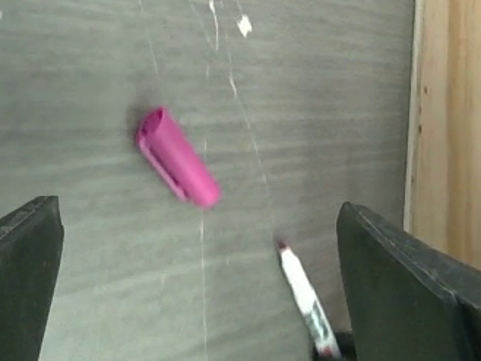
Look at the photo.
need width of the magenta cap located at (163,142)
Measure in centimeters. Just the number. 1.4
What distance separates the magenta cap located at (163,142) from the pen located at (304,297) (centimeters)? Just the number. 12.4
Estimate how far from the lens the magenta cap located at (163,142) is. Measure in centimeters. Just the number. 18.9
